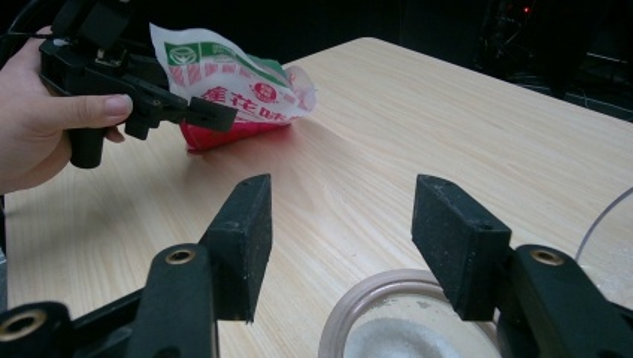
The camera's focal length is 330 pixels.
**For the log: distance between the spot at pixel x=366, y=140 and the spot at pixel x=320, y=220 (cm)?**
12.9 cm

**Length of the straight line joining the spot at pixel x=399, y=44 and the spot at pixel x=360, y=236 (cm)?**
141.3 cm

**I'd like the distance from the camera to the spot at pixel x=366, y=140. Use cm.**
37.8 cm

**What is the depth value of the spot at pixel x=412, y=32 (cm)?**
144.1 cm

